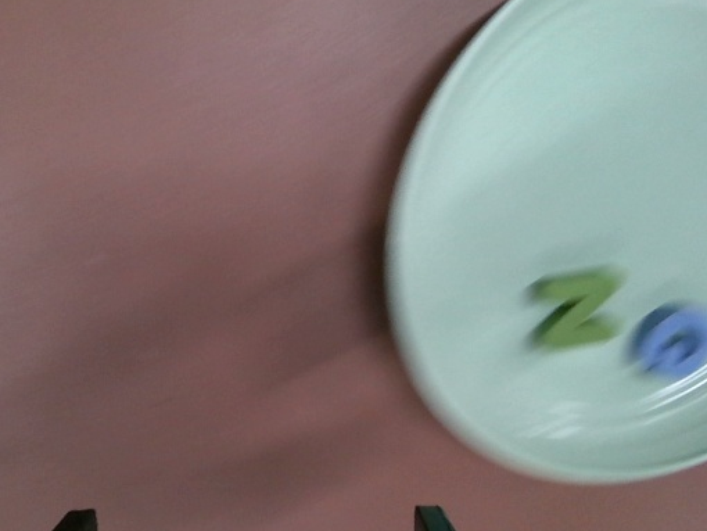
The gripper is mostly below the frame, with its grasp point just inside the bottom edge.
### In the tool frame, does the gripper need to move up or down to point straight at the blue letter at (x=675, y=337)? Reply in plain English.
Shift up.

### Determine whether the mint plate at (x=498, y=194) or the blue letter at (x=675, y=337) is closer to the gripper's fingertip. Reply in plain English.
the mint plate

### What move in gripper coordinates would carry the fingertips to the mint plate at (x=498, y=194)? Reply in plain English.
The gripper should go 89 mm to the right, 103 mm up and 48 mm forward.

